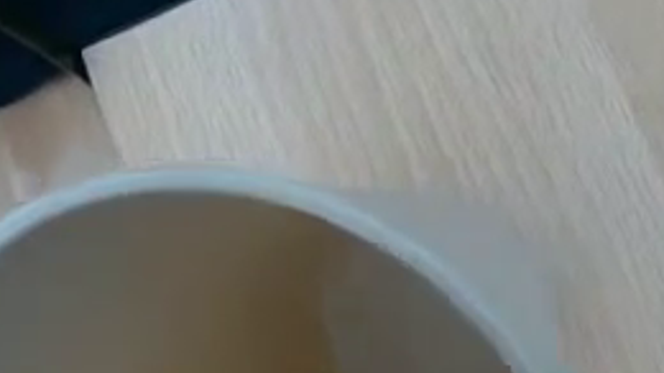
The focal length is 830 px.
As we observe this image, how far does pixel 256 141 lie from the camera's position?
225 millimetres

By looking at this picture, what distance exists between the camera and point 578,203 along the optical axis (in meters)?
0.198

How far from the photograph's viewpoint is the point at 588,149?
0.655 ft

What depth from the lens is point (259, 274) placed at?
146 millimetres

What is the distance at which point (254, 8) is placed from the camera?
0.234 metres

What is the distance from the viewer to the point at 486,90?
0.210 meters

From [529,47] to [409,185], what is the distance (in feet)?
0.152

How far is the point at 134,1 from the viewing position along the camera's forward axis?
284mm

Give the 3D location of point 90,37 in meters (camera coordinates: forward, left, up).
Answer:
(0.285, 0.073, 0.045)

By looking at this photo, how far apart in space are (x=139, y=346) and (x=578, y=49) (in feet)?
0.437

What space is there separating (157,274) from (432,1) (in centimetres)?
12.5

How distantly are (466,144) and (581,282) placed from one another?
4.5 cm

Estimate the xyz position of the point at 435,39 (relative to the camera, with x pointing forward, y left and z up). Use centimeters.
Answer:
(21.7, -2.7, 3.7)

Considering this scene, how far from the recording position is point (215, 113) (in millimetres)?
230

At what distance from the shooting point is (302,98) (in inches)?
8.81

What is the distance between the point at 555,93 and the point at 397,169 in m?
0.044

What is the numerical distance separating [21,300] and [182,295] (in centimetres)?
2.9

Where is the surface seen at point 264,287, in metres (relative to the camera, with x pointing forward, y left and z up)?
(0.150, 0.011, -0.018)
